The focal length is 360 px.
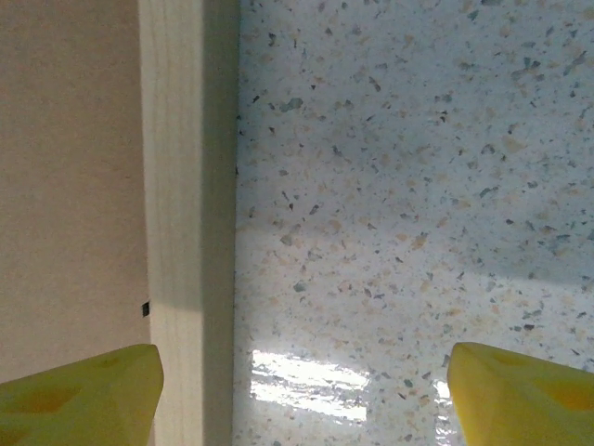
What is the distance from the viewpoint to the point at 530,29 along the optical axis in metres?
0.098

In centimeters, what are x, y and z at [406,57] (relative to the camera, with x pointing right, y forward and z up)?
(3.1, 10.5, 4.9)

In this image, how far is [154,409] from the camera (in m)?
0.091

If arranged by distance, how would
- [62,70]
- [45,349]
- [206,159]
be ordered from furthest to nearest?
[45,349]
[62,70]
[206,159]

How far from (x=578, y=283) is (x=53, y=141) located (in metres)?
0.183

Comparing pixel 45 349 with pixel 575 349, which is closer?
pixel 575 349

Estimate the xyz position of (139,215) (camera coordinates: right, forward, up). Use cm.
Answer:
(-5.8, 13.3, 0.4)

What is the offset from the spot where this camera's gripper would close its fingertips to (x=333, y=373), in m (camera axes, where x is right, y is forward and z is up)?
(0.011, 0.038, -0.018)

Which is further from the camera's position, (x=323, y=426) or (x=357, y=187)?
(x=323, y=426)

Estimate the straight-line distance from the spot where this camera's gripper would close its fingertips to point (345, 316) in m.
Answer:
0.036

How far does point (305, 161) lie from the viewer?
11.8 centimetres

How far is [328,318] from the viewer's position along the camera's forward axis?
5.01 inches

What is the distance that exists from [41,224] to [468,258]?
0.157 m

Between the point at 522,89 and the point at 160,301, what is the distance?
0.406 feet

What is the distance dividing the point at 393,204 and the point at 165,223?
0.070 meters

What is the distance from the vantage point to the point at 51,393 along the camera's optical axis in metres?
0.072

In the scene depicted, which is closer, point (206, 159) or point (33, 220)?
point (206, 159)

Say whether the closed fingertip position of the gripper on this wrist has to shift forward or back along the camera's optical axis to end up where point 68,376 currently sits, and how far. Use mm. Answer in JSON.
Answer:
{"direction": "back", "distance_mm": 20}

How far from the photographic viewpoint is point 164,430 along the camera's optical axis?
125 mm

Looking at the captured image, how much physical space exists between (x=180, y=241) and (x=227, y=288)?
0.027 meters

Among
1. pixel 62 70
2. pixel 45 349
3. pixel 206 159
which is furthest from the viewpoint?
pixel 45 349

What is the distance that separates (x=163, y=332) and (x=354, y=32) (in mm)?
109

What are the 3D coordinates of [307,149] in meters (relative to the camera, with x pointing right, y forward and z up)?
(0.003, 0.117, 0.025)

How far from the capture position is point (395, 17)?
0.104 metres

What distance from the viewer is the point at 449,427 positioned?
0.127m

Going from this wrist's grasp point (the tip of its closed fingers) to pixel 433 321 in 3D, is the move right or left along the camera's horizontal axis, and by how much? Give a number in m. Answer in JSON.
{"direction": "right", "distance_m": 0.044}

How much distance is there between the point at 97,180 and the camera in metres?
0.133
